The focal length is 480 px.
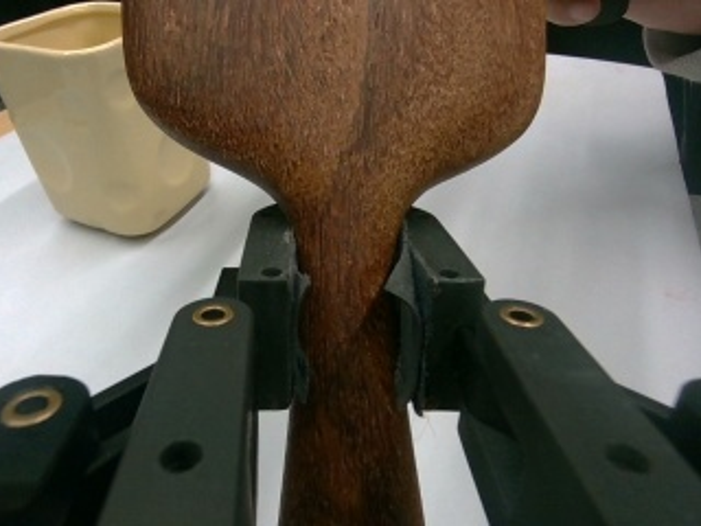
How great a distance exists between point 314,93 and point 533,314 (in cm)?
5.7

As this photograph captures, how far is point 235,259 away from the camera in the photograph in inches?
10.42

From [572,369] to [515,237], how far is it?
0.757 feet

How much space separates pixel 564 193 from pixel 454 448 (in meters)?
0.202

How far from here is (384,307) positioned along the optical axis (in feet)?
0.300

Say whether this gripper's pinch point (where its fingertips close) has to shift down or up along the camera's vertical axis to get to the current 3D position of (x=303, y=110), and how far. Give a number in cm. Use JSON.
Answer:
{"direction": "up", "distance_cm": 2.5}

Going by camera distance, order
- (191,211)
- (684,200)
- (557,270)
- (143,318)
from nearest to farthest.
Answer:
(143,318) < (557,270) < (191,211) < (684,200)

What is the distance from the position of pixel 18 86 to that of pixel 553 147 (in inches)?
13.59

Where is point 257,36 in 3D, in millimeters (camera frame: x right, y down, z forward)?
(-18, -44, 90)

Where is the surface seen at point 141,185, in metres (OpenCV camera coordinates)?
(-0.113, -0.042, 0.248)

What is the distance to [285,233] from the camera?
9.4cm

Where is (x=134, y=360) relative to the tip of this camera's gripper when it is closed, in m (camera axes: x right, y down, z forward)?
(-0.094, 0.050, 0.103)

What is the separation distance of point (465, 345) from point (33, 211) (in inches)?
12.53

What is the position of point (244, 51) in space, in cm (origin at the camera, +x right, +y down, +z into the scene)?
(-2.1, -4.1, 9.0)

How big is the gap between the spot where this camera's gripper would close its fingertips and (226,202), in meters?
0.216

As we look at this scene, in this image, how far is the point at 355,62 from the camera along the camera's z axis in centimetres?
9.3

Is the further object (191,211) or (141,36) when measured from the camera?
(191,211)

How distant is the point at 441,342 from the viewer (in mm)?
81

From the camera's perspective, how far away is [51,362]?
208mm

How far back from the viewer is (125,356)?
0.213 metres

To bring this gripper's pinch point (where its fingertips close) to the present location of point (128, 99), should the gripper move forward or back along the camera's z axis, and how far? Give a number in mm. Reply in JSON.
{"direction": "forward", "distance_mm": 115}

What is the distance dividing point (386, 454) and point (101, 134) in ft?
0.696

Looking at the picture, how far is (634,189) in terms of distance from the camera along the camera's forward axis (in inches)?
12.86

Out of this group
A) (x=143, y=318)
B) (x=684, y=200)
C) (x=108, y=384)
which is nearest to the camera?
(x=108, y=384)

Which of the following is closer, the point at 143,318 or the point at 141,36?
the point at 141,36

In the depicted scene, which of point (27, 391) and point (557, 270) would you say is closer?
point (27, 391)

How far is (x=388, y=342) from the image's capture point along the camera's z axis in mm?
90
